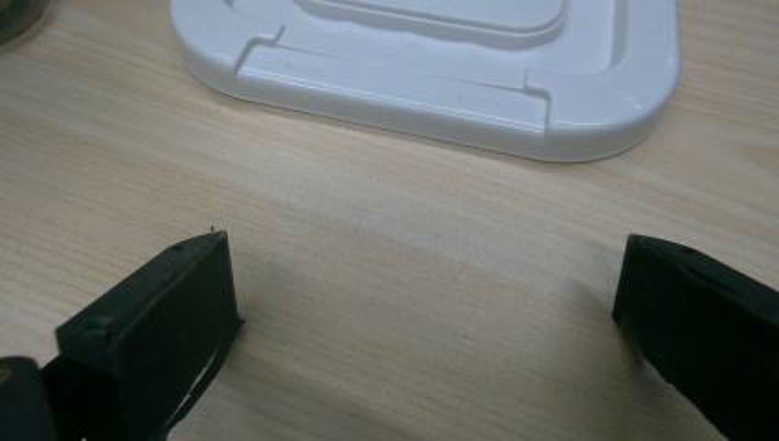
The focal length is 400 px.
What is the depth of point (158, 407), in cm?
5.9
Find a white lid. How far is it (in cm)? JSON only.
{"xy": [531, 78], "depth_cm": 11.7}
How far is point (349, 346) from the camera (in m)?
0.094
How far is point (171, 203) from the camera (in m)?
0.112
